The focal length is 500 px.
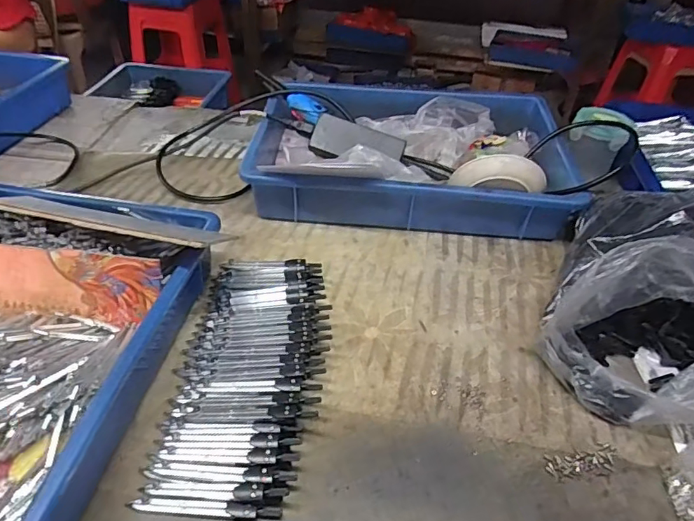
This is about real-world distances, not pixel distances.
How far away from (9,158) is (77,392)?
50.6 centimetres

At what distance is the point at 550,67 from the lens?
229.3 centimetres

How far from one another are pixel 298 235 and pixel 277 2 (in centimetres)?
179.0

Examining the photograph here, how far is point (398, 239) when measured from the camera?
25.75 inches

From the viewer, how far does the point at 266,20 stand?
2.107 meters

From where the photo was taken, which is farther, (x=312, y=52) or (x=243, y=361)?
(x=312, y=52)

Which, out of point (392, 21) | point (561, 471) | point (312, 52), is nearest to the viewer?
point (561, 471)

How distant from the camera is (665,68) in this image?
5.521 ft

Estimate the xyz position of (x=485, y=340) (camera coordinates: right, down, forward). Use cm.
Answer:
(14.6, 8.4, 53.1)

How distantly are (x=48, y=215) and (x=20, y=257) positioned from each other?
0.161ft

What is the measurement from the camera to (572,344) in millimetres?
486

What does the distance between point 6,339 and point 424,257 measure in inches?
17.45

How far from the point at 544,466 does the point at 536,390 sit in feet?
0.254

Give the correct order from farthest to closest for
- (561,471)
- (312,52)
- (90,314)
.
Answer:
(312,52) → (90,314) → (561,471)

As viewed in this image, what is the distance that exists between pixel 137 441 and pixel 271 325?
6.06 inches

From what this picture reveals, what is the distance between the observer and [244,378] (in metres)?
0.454

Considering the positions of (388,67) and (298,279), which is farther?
(388,67)

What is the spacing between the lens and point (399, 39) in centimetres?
232.9

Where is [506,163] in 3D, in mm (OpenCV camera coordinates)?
(185, -112, 584)

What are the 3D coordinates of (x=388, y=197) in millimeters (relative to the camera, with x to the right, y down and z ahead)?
(52, -78, 625)

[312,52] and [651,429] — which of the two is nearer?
[651,429]

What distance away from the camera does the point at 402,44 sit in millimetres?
2340

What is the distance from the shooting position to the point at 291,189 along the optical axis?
62.1 centimetres
